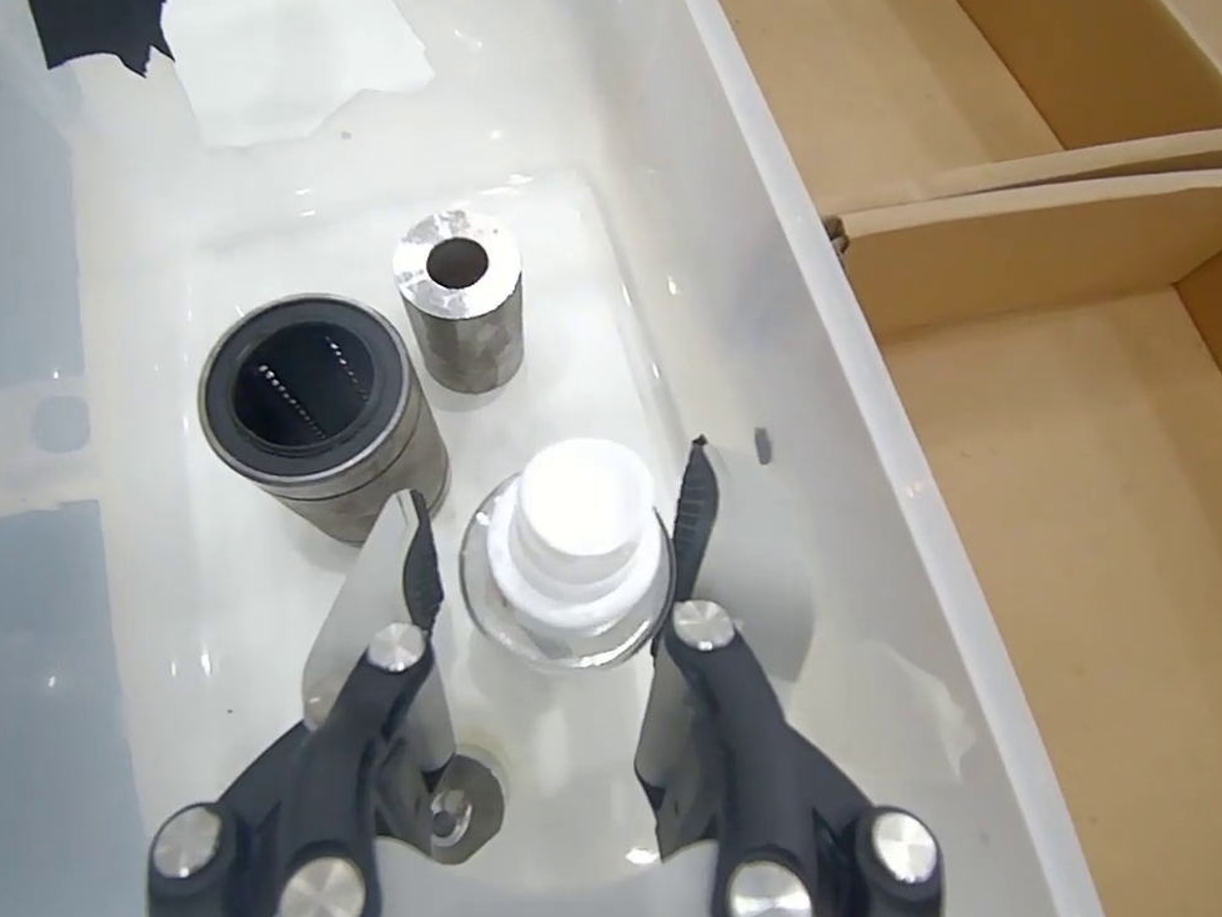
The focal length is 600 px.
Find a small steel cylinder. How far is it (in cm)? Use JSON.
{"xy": [457, 264], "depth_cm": 18.2}
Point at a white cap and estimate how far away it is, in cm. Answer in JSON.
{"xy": [574, 539], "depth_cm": 9.0}
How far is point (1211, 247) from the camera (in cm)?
21.7
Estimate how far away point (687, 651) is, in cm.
8.7
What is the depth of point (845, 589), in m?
0.138
